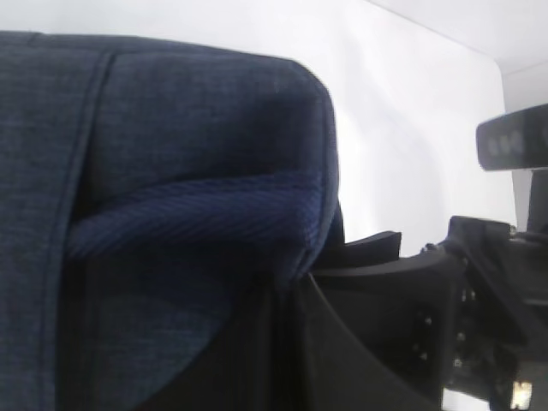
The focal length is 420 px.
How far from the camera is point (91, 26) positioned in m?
0.322

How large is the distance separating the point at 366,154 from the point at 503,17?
1.004ft

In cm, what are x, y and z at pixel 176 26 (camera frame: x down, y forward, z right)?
(-14.2, 36.5, -8.4)

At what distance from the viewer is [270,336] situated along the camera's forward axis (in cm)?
8.6

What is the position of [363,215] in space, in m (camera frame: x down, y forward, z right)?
(0.027, 0.477, 0.101)

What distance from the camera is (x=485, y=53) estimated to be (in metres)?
0.685

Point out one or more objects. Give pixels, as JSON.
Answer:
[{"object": "fabric", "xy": [197, 205]}]

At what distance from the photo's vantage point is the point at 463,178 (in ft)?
2.008

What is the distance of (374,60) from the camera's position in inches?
20.58

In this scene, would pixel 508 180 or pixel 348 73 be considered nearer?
pixel 348 73

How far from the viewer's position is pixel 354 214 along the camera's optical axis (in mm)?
468

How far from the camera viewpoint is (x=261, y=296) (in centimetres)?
10.0

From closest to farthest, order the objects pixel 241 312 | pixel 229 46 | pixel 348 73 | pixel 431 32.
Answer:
pixel 241 312 → pixel 229 46 → pixel 348 73 → pixel 431 32

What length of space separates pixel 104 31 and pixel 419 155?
40.2cm

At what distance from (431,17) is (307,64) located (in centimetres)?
23.8

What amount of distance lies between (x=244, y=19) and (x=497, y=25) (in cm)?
40.8

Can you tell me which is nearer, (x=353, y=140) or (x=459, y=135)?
(x=353, y=140)

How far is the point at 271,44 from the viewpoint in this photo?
1.397 ft
